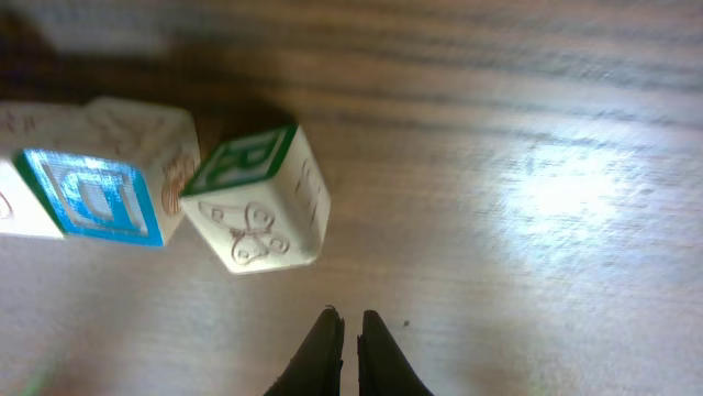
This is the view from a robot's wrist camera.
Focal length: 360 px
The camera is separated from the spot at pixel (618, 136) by 101 mm.
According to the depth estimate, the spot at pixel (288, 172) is 91 mm from the camera.
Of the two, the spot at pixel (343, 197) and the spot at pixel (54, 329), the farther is the spot at pixel (54, 329).
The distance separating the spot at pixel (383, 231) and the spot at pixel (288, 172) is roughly 54 mm.
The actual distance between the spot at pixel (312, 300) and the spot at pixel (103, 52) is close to 122 mm.
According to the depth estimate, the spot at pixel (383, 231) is 133 mm from the camera.
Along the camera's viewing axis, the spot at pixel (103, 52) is 100 mm out.
